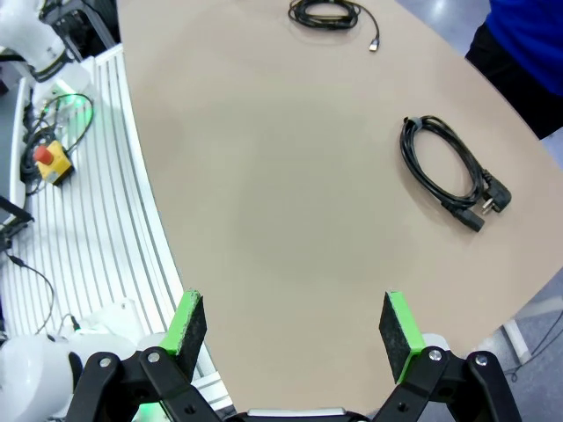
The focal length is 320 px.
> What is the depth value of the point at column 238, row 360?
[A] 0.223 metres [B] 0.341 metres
B
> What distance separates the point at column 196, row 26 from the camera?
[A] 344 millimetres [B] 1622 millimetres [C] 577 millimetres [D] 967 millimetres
C
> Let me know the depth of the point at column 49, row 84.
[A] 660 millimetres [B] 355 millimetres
A
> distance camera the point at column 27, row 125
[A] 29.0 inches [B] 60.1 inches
A
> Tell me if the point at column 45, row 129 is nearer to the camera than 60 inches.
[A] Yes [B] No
A
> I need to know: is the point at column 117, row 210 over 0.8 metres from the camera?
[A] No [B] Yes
A
